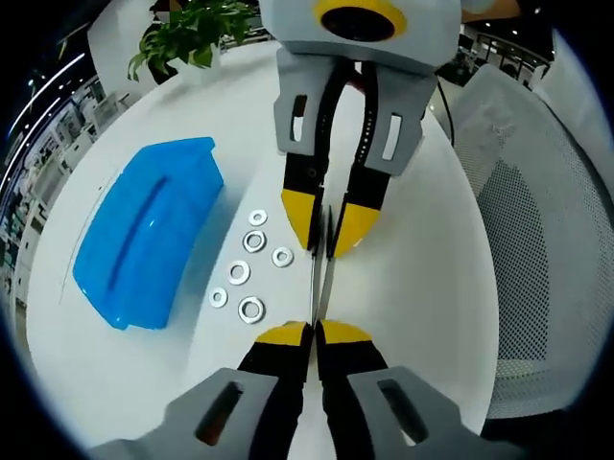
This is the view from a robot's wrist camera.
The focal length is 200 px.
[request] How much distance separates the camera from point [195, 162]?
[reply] 5.2 inches or so.
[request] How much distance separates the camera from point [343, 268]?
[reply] 5.5 inches or so.
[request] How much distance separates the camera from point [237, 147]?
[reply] 8.6 inches or so.
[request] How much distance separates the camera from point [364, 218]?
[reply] 4.5 inches or so.
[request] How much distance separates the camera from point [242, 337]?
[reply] 4.5 inches or so.
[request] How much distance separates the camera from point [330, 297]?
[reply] 5.1 inches or so.
